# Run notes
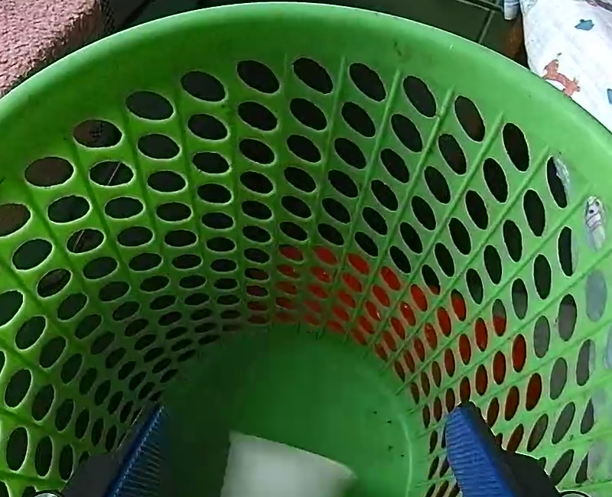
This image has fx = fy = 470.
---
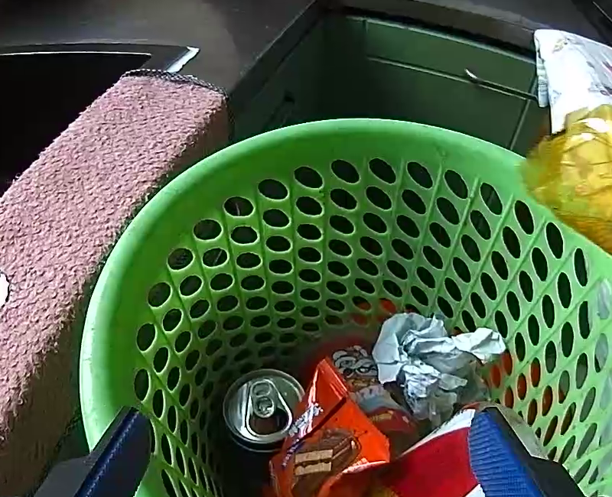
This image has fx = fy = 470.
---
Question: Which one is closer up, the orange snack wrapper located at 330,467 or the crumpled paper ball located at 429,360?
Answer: The orange snack wrapper

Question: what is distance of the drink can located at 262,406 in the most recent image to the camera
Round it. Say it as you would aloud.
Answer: Twenty-nine centimetres

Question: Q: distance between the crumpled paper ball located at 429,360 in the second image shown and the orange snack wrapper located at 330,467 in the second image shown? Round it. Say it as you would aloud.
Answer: Eleven centimetres

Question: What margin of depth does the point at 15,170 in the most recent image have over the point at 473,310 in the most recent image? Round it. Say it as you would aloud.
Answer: Twenty-one centimetres

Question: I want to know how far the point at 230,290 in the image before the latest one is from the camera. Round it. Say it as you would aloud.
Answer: Twenty-seven centimetres

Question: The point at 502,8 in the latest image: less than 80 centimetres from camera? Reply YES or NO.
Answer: YES

